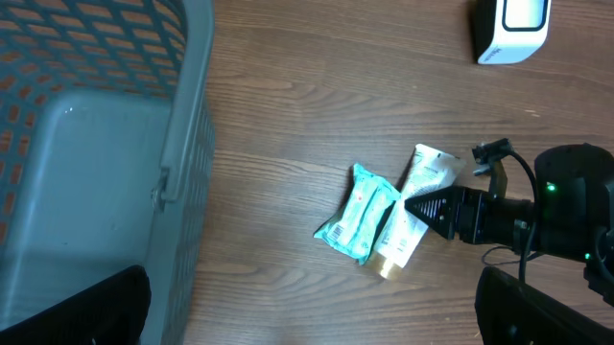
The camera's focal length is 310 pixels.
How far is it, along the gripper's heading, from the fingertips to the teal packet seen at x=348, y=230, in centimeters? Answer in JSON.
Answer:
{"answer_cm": 29.1}
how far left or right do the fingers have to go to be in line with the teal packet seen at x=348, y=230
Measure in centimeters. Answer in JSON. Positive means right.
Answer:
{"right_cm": 5.6}
